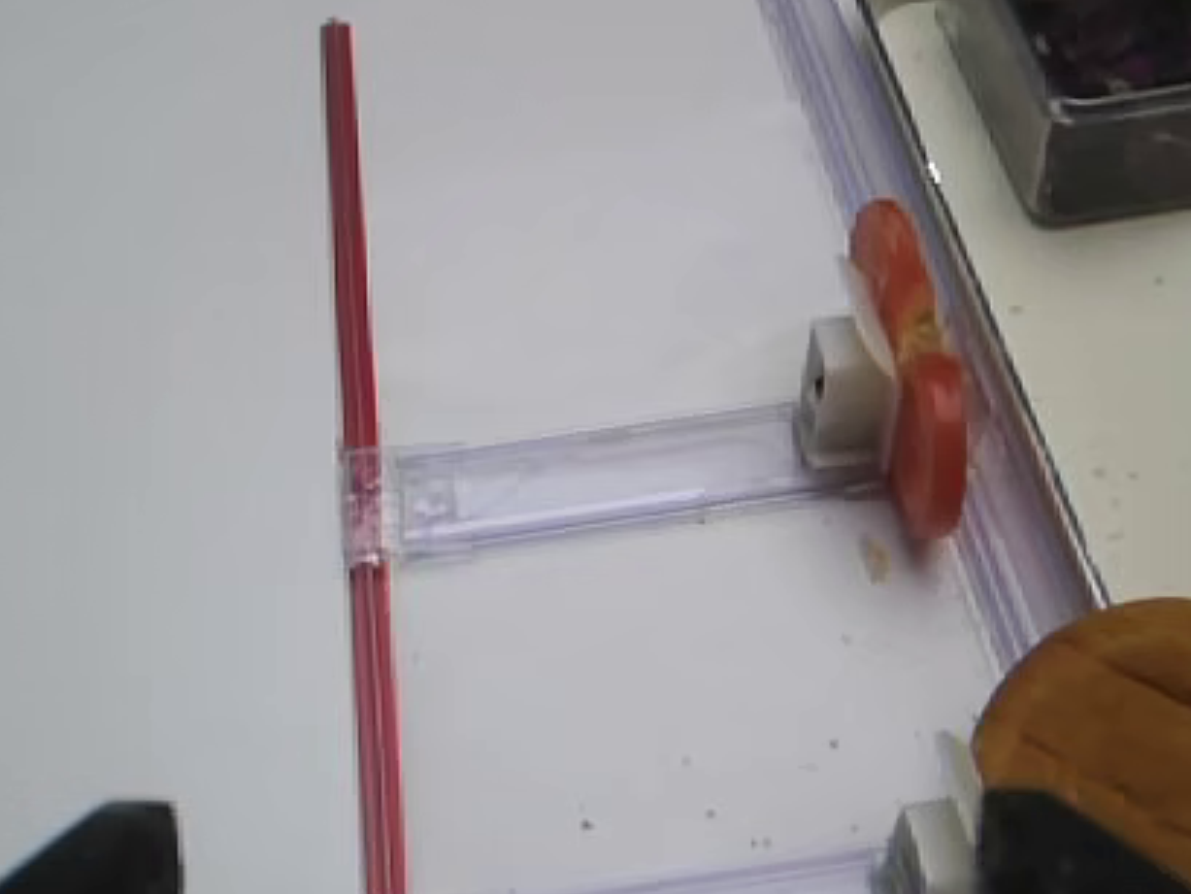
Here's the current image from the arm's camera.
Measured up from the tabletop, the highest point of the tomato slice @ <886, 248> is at 6.3 cm.
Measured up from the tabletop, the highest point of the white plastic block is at 4.6 cm.
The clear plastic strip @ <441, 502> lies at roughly 40.8 cm from the camera.
